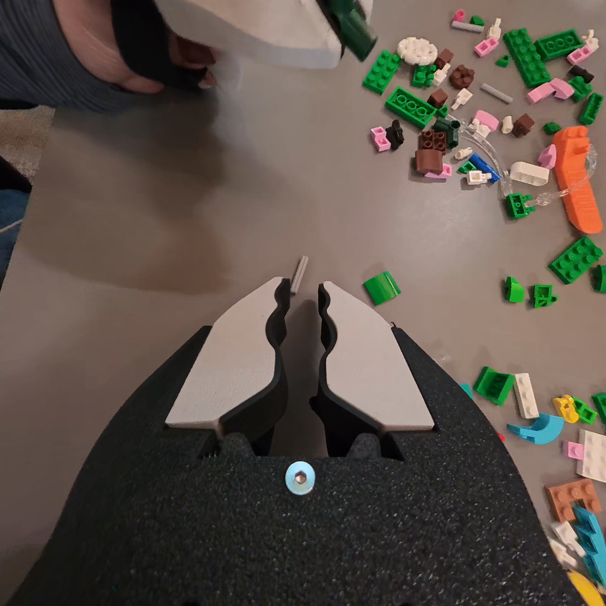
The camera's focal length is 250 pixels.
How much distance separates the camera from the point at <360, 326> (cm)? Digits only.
9.4
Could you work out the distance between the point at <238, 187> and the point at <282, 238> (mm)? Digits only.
45
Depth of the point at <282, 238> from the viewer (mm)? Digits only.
160
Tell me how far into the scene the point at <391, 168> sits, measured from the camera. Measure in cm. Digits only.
17.1
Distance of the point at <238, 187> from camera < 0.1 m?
no
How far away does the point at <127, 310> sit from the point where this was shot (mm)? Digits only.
149
